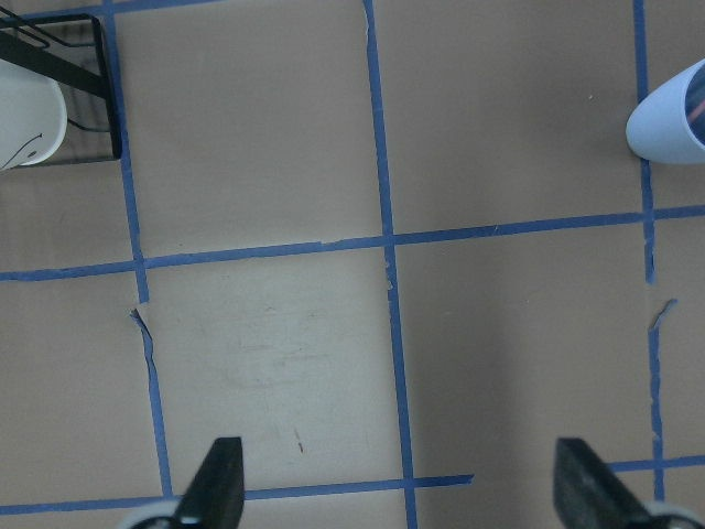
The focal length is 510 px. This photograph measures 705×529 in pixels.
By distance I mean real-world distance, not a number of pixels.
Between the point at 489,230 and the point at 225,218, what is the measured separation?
0.251m

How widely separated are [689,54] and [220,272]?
47.9cm

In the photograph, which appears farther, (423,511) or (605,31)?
(423,511)

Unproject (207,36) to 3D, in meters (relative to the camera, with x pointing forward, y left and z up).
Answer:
(0.472, 0.139, 0.210)

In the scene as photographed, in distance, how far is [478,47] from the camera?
18.34 inches

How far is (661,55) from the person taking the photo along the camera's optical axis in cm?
46.2

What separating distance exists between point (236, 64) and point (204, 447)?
374mm

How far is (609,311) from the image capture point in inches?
19.01

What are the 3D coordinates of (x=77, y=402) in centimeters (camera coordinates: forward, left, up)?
(50.9, 28.0, -14.0)

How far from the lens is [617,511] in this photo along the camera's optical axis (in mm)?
111

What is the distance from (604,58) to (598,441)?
36.1 centimetres

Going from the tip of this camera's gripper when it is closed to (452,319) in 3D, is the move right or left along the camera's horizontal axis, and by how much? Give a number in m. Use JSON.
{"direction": "right", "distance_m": 0.079}

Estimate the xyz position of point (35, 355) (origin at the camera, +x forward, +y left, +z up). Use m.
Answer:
(0.506, 0.321, -0.092)

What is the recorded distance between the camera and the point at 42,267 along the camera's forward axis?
0.498 meters

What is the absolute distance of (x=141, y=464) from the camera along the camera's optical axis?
513mm

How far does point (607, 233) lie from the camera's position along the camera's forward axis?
1.564ft

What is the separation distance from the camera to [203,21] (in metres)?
0.471

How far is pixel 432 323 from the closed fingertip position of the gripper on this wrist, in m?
0.335

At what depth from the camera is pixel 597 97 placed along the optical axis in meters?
0.467

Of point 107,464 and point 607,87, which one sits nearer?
point 607,87

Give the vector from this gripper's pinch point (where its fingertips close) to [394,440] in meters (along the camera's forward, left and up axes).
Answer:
(0.341, -0.025, -0.115)

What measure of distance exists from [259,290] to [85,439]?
0.236 m

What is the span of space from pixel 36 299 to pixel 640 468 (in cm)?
61.5

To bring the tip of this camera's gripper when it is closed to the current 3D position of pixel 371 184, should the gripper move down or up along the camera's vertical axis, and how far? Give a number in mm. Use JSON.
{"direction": "up", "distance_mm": 133}

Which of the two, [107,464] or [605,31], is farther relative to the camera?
[107,464]
